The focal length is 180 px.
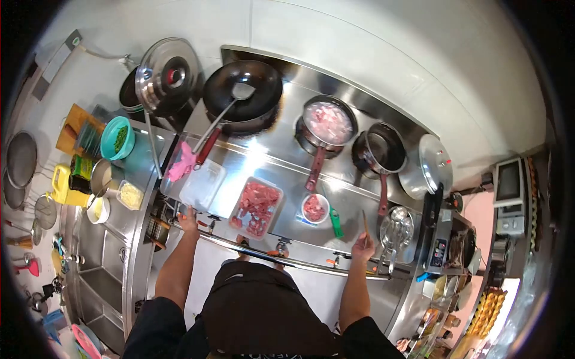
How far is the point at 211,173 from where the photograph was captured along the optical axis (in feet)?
2.371

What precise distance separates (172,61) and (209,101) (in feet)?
0.948

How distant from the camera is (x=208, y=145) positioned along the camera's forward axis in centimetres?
56.0

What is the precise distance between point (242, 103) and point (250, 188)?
406 mm

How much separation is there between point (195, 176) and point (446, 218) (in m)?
1.299

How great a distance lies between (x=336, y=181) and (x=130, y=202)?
3.016ft

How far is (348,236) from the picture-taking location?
0.765m

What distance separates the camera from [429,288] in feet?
2.198

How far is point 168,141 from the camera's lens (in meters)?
0.674

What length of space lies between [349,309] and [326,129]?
2.103 feet

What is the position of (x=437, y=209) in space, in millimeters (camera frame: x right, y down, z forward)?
(678, 104, 584)

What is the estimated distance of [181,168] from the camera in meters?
0.695

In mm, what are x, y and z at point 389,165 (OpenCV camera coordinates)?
(522, -101, 780)

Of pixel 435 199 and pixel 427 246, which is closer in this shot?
pixel 435 199

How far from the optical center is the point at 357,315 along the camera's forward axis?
0.373 m

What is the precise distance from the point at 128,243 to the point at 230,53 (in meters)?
1.007

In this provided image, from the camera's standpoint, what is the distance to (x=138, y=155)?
666 millimetres

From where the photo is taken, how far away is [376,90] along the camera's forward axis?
72.2 cm

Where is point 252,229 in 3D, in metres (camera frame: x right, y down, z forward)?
(-0.119, 0.172, 0.708)
